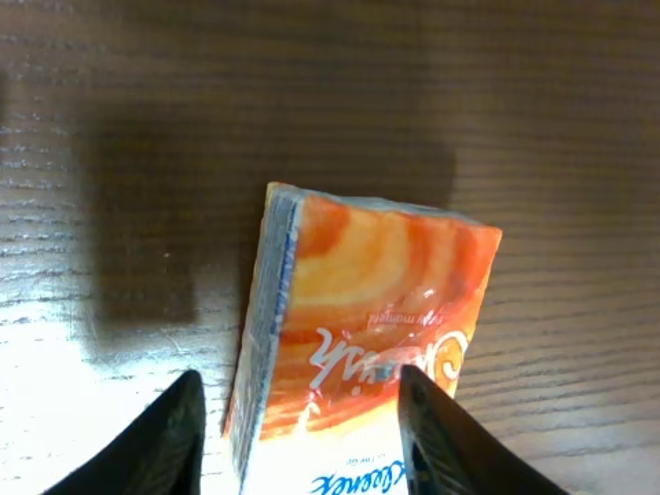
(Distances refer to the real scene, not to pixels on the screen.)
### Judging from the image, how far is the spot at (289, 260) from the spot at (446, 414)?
around 0.039 m

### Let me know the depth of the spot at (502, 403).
around 0.154 m

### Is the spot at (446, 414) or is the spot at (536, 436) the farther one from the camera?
the spot at (536, 436)

